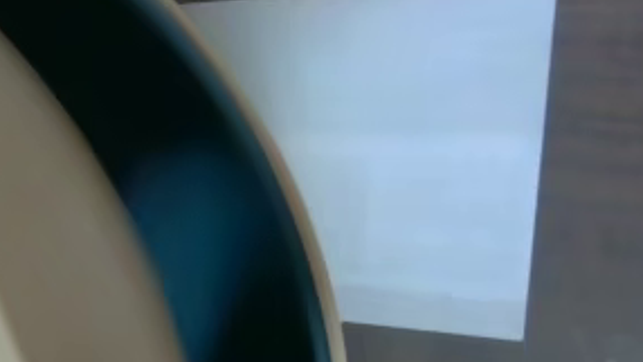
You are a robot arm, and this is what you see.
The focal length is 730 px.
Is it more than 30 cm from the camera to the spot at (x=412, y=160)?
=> No.
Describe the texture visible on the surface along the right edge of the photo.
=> It has faint streaks that look like wood grain.
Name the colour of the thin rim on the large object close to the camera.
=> Cream or beige
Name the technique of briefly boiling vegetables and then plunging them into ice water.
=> Blanching
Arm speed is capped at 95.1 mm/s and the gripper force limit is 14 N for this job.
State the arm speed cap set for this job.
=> The arm speed is capped at 95.1 mm/s.
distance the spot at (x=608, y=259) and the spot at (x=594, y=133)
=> 2.5 cm.
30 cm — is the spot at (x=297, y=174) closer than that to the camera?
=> Yes.
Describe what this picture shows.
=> A large, blurry curved object with a dark teal surface and a cream rim fills the left side, in front of a white sheet lying on a grey-brown surface.
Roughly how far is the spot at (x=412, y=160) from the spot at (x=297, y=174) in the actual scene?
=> 2.5 cm.
